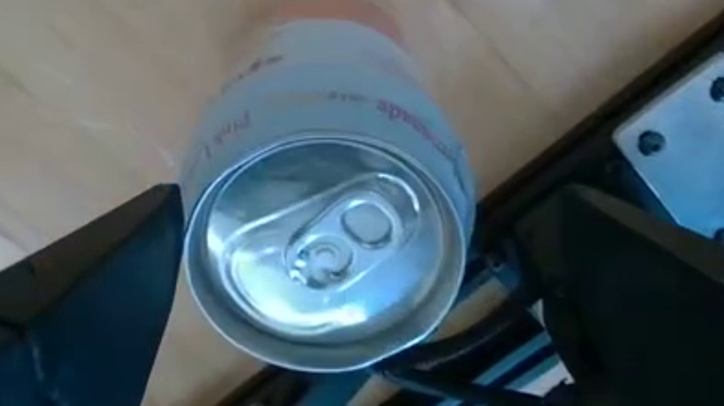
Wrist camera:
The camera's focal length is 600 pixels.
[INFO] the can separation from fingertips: 0.015 meters
